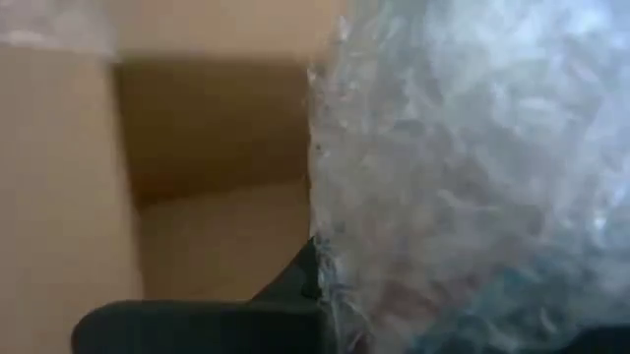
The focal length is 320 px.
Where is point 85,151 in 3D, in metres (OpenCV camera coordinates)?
(-0.078, -0.009, 0.107)

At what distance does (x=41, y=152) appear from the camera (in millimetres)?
101

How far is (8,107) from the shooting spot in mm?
99

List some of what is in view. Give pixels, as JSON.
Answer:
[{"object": "wrap", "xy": [463, 168]}]

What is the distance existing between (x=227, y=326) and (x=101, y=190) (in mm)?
99

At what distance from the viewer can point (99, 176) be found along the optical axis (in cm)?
10.9

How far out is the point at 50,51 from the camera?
0.103 metres

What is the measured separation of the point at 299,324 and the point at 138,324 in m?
0.018

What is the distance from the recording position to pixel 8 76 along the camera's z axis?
99 mm

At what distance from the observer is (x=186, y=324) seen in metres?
0.034

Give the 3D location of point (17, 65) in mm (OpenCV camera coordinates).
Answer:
(-94, -36, 100)

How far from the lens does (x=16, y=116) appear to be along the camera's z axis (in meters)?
0.099

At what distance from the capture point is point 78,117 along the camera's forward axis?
0.347 feet

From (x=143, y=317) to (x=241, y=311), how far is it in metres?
0.011
